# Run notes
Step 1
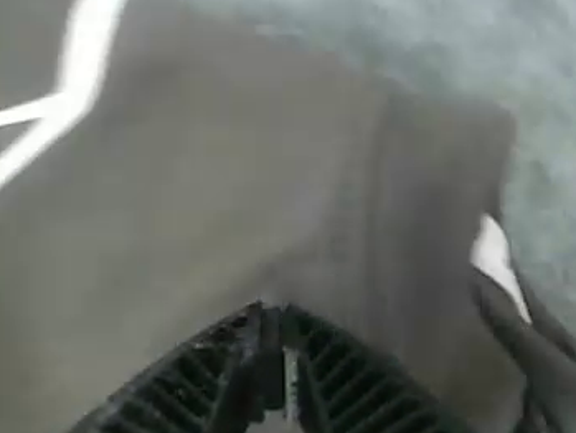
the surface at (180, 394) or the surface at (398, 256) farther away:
the surface at (398, 256)
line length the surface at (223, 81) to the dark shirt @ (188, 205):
1 in
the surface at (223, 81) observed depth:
5 in
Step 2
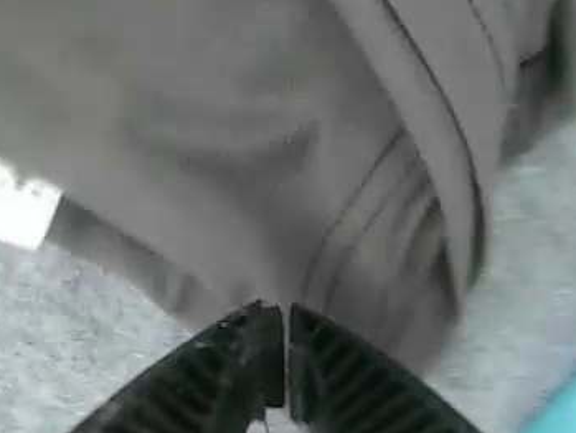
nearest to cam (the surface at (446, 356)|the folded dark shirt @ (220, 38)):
the folded dark shirt @ (220, 38)
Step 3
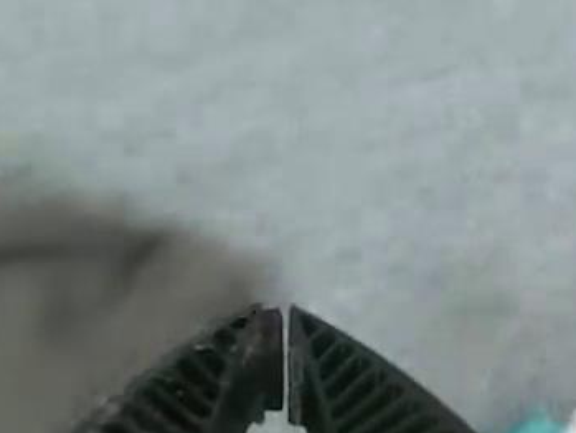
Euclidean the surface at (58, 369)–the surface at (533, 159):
6 in
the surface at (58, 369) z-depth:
8 in
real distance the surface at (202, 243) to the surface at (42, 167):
2 in
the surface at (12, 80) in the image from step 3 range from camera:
8 in
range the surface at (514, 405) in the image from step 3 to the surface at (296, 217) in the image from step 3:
3 in
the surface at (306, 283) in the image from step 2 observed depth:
7 in
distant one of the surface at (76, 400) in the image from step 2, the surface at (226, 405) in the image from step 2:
the surface at (76, 400) in the image from step 2
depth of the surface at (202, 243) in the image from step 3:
8 in
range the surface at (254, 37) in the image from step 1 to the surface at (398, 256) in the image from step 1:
2 in
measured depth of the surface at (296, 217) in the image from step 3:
8 in
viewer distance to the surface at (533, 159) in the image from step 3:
8 in
